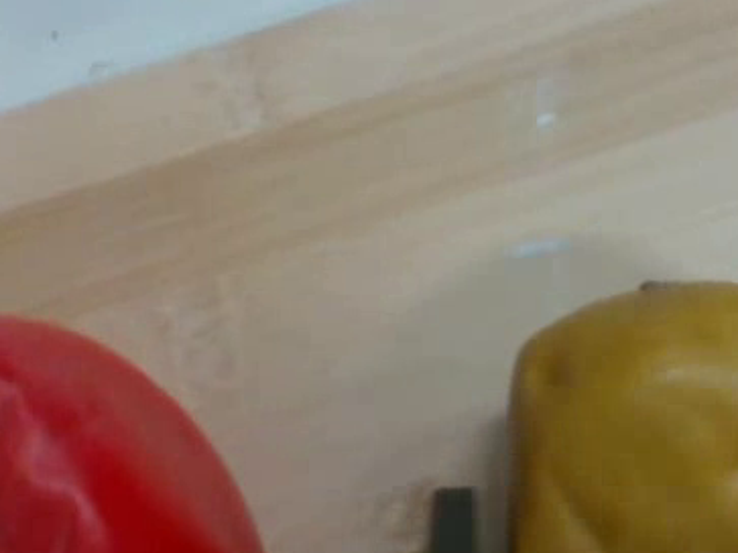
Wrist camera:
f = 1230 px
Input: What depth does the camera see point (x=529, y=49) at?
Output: It's about 236 millimetres away.
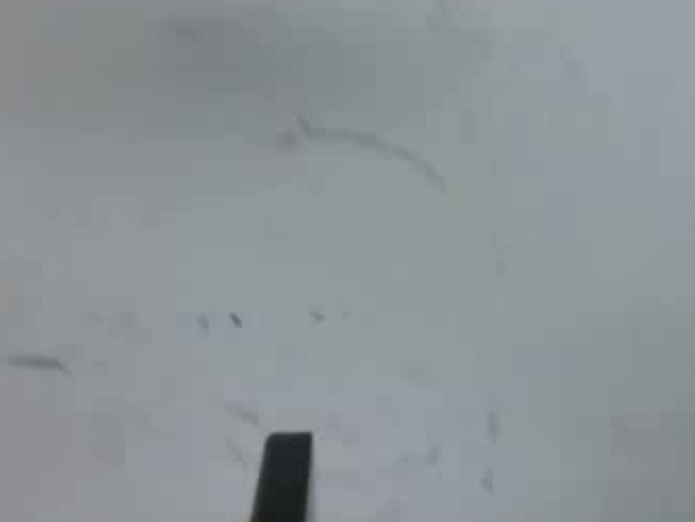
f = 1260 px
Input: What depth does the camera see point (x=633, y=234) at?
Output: It's about 386 millimetres away.
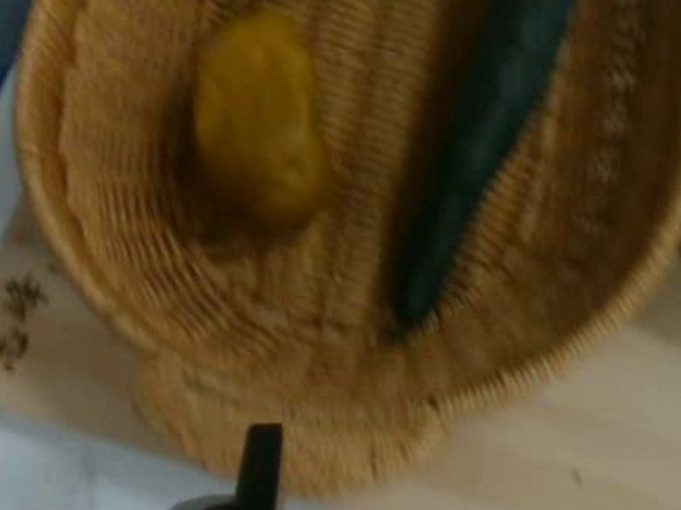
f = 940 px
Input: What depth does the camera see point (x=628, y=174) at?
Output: It's about 392 millimetres away.
